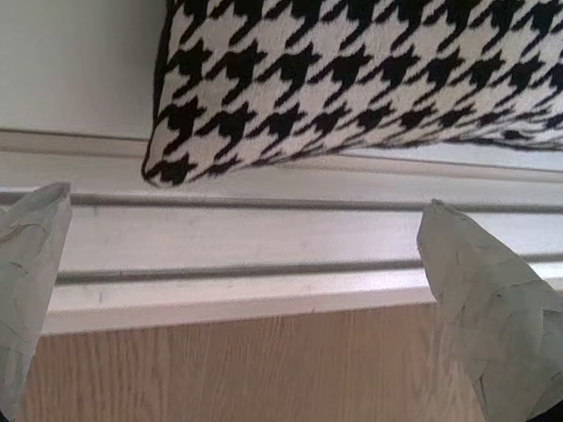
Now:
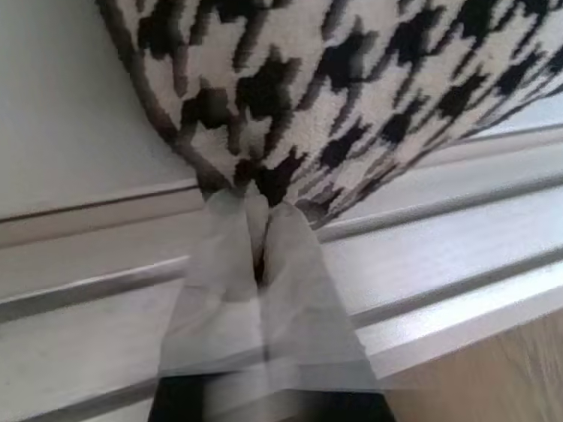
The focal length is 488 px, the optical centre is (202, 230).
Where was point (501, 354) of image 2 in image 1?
[416, 321]
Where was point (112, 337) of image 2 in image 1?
[167, 234]
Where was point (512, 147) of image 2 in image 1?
[473, 175]
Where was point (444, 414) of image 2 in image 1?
[360, 351]
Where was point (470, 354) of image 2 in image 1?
[393, 315]
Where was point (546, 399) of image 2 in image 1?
[436, 362]
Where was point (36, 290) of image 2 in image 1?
[127, 191]
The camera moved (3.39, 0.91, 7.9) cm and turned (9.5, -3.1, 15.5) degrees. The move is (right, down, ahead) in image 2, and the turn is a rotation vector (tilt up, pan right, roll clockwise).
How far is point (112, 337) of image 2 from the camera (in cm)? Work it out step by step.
In image 1: (167, 234)
Lens distortion: small
Corrected for the turn = (167, 234) rotated by (-9.5, 3.1, -15.5) degrees = (206, 321)
Disparity in x = 206 - 112 = 94 px
Pixels from centre = 206 - 202 = 4 px
Depth = (focal length × move right - pixels from centre × move ahead) / disparity = (488 × 3.39 - 4 × 7.9) / 94 = (1654.32 - 31.6) / 94 = 1622.72 / 94 = 17.3 cm
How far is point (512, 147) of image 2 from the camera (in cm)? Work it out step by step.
In image 1: (473, 175)
Lens distortion: small
Corrected for the turn = (473, 175) rotated by (-9.5, 3.1, -15.5) degrees = (489, 180)
Disparity in y = 180 - 147 = 33 px
Pixels from centre = 180 - 230 = -50 px
Depth = (focal length × move down - pixels from centre × move ahead) / disparity = (488 × 0.91 - (-50) × 7.9) / 33 = (444.08 - (-395)) / 33 = 839.08 / 33 = 25.4 cm
